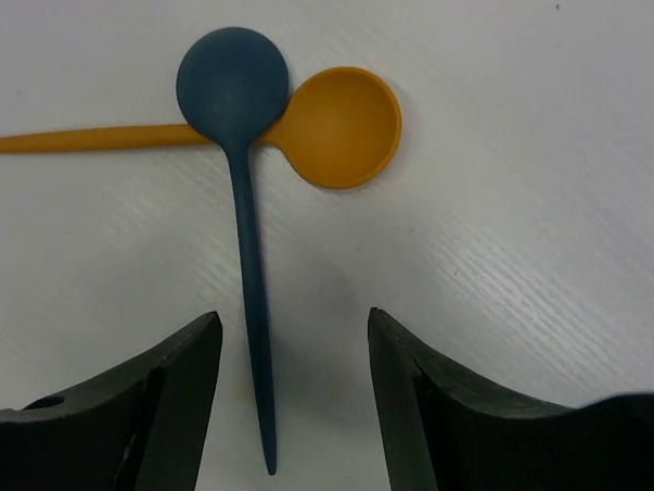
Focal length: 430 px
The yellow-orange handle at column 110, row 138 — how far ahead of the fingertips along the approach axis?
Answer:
about 6.1 cm
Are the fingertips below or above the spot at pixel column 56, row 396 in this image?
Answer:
above
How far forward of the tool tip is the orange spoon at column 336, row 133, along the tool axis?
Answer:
about 5.3 cm
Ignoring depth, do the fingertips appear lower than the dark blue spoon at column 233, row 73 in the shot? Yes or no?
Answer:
yes
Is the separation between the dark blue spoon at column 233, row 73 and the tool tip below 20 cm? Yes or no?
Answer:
yes
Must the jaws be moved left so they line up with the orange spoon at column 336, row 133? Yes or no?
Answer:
no
